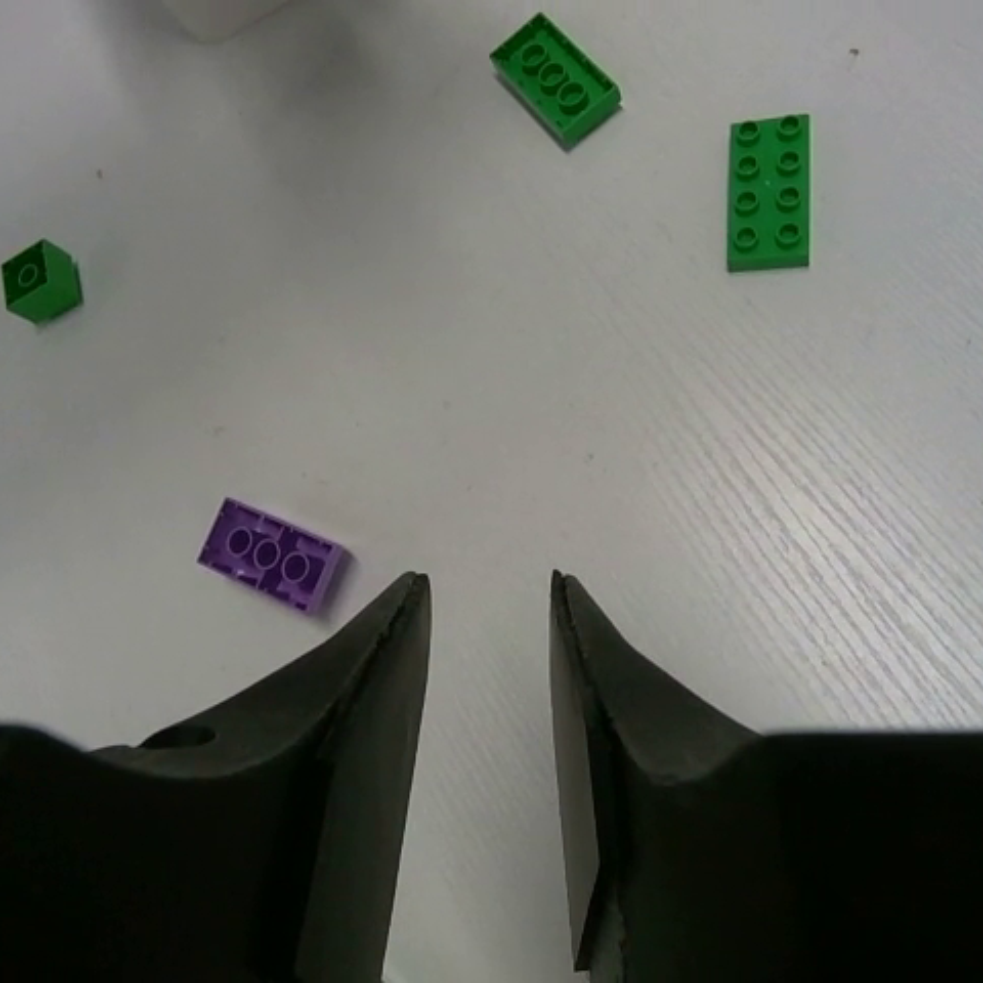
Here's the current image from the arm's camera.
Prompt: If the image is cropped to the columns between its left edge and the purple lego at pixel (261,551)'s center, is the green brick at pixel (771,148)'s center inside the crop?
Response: No.

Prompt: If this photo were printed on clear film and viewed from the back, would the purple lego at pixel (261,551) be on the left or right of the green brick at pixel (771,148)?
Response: Right.

